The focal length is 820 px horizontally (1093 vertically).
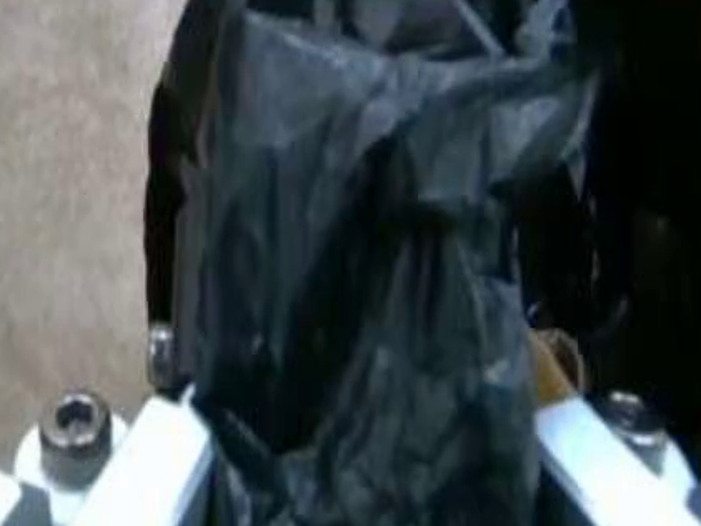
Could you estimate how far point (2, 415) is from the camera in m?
0.502

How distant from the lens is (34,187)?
589 millimetres

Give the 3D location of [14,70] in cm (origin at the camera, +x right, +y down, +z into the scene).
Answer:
(-27.6, -11.8, 63.5)

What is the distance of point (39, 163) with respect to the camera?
1.969ft

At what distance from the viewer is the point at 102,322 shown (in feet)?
1.828

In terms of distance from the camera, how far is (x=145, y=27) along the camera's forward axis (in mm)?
707

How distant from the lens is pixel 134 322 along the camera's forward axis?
0.565 meters

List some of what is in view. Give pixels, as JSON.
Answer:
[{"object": "black bag", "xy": [377, 250]}]

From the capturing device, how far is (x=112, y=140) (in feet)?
2.085

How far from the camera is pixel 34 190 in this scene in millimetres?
588
